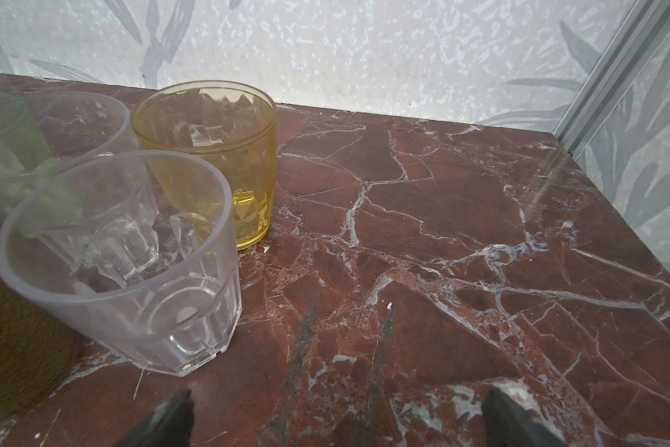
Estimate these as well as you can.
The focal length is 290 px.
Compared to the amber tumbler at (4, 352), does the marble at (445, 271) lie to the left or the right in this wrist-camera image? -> right
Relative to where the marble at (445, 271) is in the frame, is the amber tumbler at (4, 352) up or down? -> down
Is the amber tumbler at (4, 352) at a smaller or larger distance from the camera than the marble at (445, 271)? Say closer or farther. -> closer
